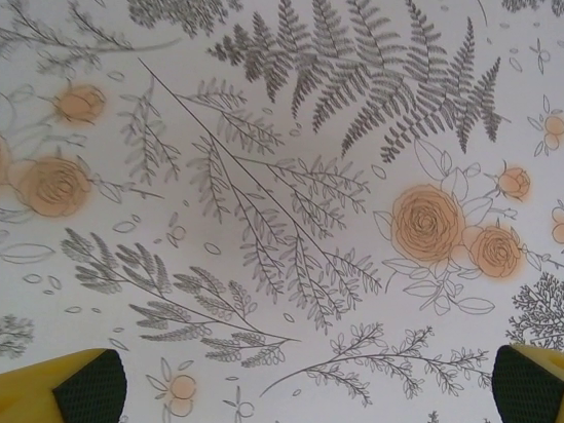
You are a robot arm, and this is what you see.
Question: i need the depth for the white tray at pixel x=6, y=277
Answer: not in frame

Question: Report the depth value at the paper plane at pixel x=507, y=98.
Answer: can't see any paper plane

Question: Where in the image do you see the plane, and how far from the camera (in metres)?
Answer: plane not visible

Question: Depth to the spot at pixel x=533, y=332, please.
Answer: 0.201 m

